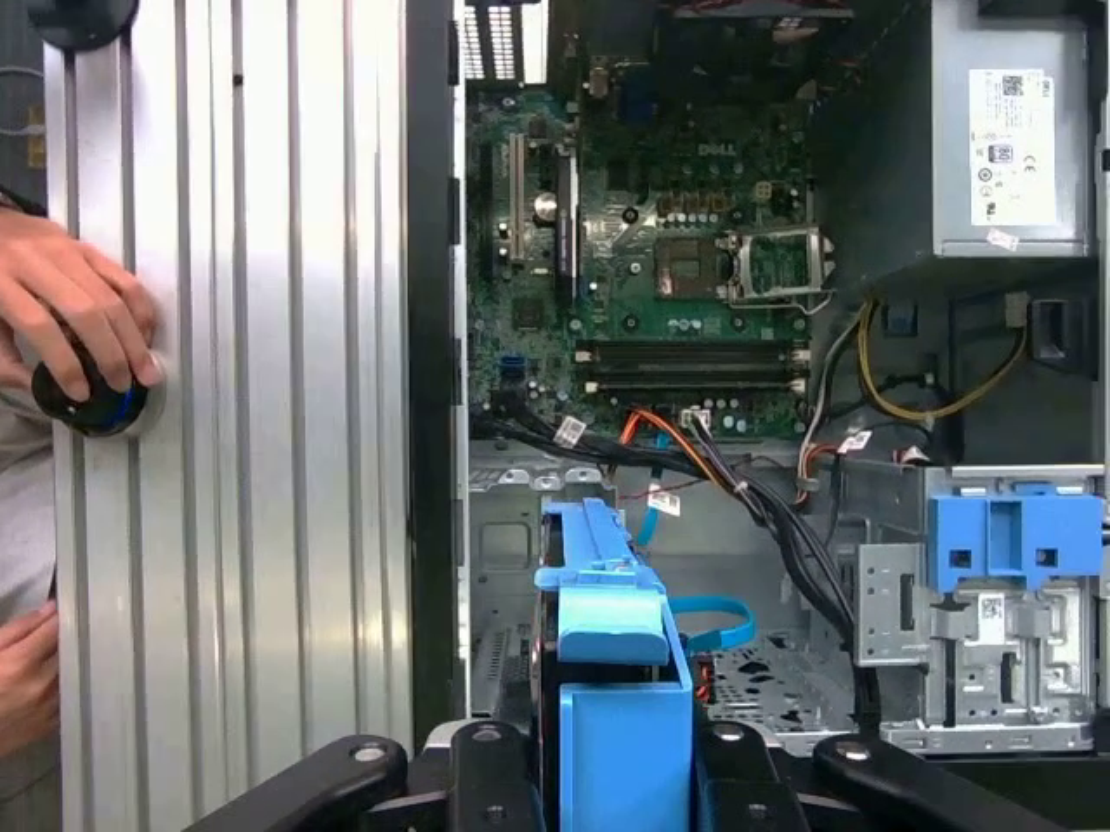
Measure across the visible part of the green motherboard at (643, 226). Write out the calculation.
True span ≈ 20.1 cm
Opposite edges: (635, 405), (649, 118)
Span in pixels = √((649 - 635)² + (405 - 118)²) = 287 px
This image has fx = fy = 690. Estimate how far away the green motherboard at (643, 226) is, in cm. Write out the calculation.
Distance = focal length × true span / span in pixels = 690 × 20.1 / 287 = 48.3 cm
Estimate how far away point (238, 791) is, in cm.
49.3
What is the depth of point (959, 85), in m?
0.339
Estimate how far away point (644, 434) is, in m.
0.448
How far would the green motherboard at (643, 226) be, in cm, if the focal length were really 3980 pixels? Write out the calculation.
Distance = focal length × true span / span in pixels = 3980 × 20.1 / 287 = 278.7 cm
